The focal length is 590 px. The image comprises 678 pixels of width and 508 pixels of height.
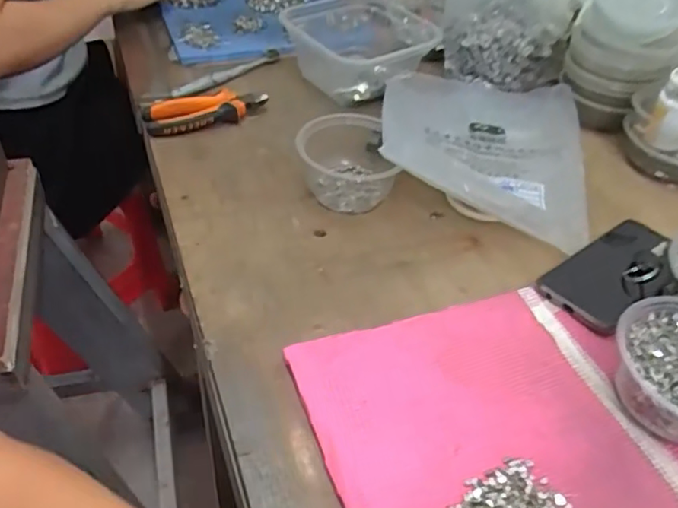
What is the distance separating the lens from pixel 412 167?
0.57 meters

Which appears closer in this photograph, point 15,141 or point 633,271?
point 633,271

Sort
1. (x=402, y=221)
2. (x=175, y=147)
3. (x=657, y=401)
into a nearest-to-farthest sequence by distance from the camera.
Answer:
(x=657, y=401), (x=402, y=221), (x=175, y=147)

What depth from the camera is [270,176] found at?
64.9cm

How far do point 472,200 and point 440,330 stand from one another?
14.5 cm

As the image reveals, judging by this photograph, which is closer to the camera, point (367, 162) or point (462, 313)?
point (462, 313)

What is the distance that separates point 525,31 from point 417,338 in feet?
1.45

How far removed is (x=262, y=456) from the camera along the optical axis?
1.387 ft

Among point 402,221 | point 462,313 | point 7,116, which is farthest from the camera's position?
point 7,116

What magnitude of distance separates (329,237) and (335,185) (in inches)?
2.81

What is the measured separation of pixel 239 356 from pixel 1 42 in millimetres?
550

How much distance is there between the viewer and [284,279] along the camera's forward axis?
545 mm

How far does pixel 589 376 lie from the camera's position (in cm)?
49.1

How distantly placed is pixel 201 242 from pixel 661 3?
0.57 m

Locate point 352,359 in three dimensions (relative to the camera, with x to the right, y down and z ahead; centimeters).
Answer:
(1.1, 8.5, 47.9)

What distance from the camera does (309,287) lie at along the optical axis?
1.784 ft

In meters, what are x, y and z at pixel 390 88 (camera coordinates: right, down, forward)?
(0.062, -0.200, 0.721)

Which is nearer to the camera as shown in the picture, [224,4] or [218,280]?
[218,280]

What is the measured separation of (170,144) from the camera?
680 mm

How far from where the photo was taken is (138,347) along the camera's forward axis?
3.153 feet

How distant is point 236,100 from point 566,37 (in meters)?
0.42

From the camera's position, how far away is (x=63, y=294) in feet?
2.69

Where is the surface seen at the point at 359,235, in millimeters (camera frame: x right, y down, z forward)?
(20, -19, 594)
